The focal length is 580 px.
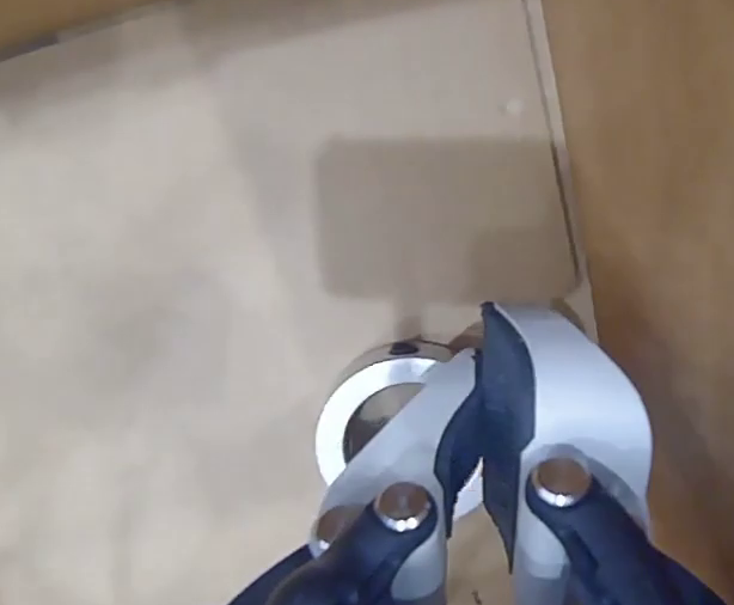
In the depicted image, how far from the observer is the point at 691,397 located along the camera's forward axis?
8.9 cm

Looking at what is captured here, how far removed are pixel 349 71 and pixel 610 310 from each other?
0.09 m

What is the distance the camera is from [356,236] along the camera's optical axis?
155mm

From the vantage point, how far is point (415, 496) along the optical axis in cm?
8.4

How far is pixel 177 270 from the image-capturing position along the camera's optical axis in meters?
0.16

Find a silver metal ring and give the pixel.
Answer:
[380,368]

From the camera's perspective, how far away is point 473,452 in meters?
0.11

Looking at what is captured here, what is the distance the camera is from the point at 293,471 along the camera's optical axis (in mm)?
170

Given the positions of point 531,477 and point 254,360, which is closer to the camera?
point 531,477

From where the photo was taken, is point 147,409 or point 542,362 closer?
point 542,362

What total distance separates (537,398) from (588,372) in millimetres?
10

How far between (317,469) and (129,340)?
6.1cm

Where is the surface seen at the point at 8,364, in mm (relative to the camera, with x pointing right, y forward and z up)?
(-97, 175, -17)

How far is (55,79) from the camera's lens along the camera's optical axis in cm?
15.7

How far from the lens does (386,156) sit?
0.492ft

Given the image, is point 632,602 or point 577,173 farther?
point 577,173

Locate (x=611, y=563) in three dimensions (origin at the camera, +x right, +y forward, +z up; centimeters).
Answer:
(3.0, 6.5, -3.3)

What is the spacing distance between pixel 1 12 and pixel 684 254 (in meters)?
0.14
